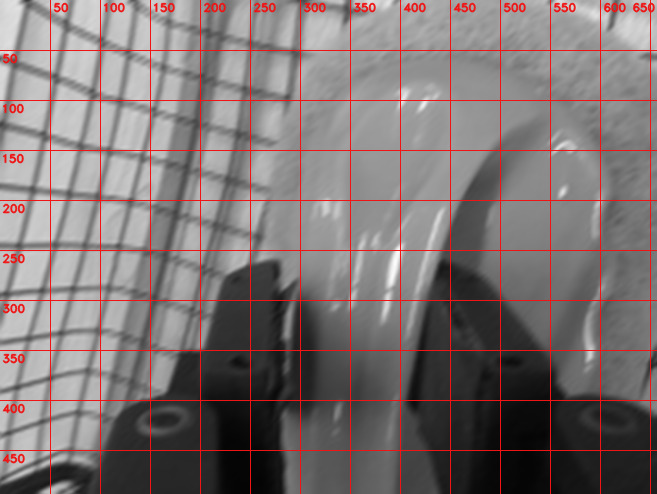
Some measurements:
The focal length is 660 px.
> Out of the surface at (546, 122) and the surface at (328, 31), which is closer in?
The surface at (546, 122).
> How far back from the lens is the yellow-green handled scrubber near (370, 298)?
3.6 in.
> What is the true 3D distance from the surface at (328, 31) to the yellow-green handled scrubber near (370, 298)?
4.2 in.
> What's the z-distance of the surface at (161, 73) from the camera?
7.6 in.
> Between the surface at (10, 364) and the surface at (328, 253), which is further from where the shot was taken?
The surface at (10, 364).
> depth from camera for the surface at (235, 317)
3.4 in.
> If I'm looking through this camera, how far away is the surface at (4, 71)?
8.4 in.
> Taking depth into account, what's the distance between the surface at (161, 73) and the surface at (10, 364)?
4.2 in.
